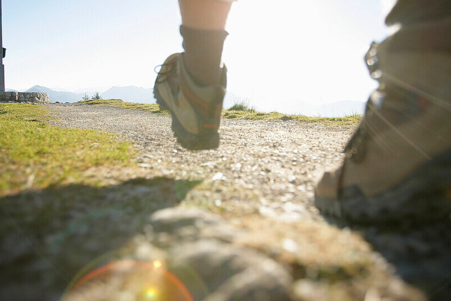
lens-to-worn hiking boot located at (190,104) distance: 0.585 meters
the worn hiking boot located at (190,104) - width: 0.109 meters
